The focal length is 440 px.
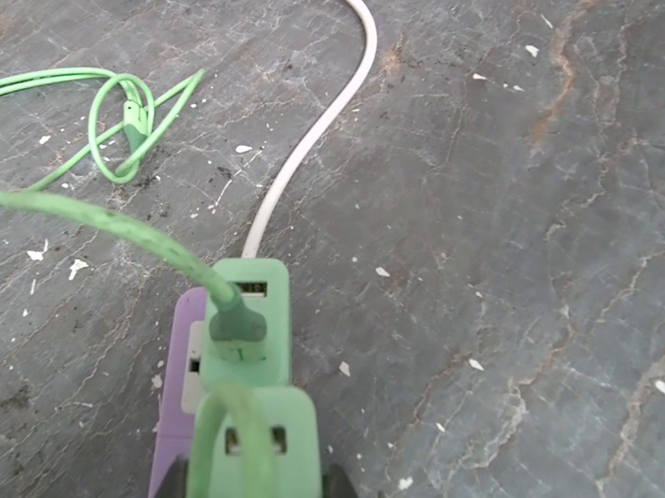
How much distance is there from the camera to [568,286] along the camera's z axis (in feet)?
0.780

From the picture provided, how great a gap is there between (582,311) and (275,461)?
0.646 ft

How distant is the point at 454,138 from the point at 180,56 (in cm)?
18.6

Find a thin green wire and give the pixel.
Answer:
[258, 487]

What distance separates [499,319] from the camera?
225 mm

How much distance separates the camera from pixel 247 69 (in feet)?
0.932

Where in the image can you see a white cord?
[371,43]

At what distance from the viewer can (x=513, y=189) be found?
26.1 centimetres

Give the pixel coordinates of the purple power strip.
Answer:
[166,438]

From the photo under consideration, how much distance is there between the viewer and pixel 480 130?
0.917 ft

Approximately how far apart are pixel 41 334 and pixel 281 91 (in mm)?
191

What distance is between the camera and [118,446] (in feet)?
0.579

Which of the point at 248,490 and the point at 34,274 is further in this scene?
the point at 34,274

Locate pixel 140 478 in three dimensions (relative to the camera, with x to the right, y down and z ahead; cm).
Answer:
(-8.0, 8.9, 17.3)

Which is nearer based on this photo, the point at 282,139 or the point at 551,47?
the point at 282,139

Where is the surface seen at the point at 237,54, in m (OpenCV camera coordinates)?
(-0.066, -0.125, 0.289)

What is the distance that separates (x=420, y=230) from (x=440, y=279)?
2.7 centimetres

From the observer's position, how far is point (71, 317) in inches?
7.76

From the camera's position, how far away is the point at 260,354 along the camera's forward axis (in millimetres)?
117
